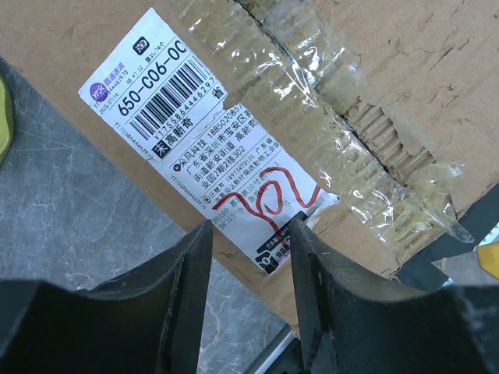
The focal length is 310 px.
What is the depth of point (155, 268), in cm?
8.8
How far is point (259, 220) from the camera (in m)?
0.148
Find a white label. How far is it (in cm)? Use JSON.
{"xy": [153, 91], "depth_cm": 13.4}
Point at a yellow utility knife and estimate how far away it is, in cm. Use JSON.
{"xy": [5, 104], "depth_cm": 29.3}
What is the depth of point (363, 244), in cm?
15.5
